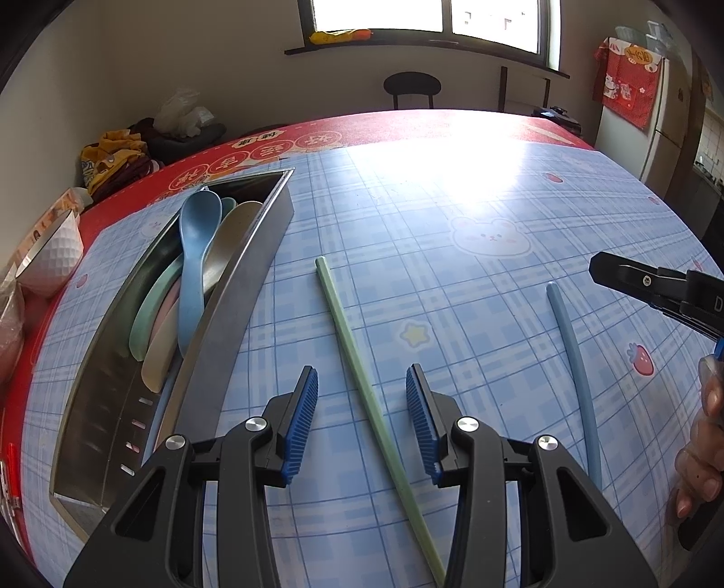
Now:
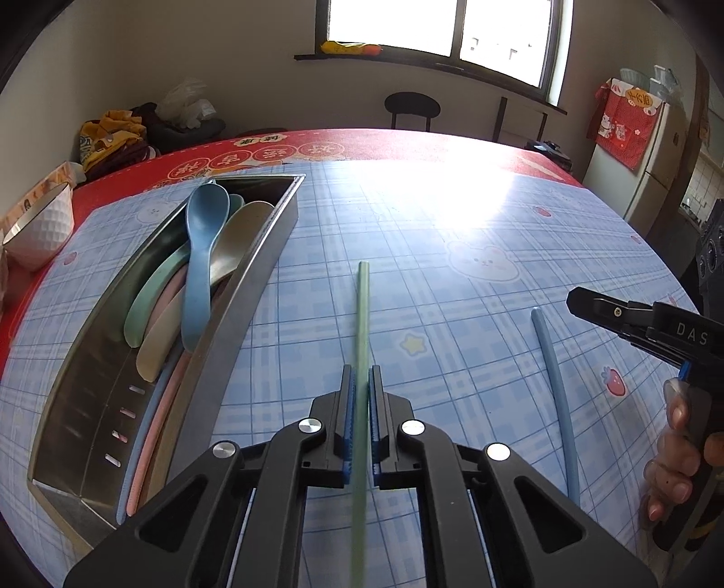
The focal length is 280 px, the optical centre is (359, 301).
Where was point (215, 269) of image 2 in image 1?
[208, 276]
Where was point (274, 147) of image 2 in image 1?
[271, 143]
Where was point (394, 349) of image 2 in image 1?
[394, 341]
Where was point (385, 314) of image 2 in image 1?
[384, 304]
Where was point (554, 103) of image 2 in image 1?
[556, 67]
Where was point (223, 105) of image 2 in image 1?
[220, 109]
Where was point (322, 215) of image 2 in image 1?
[318, 207]
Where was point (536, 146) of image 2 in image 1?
[543, 112]
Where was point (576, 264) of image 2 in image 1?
[593, 231]
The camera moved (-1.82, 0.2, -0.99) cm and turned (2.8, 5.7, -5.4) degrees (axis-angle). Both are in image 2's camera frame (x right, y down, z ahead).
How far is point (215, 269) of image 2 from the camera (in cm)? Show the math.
In image 1: (208, 276)
Lens distortion: too large to triangulate
Depth by eye ≈ 16.0 cm
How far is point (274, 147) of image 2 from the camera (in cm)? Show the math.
In image 1: (271, 143)
Lens distortion: too large to triangulate
Depth by eye ≈ 39.5 cm
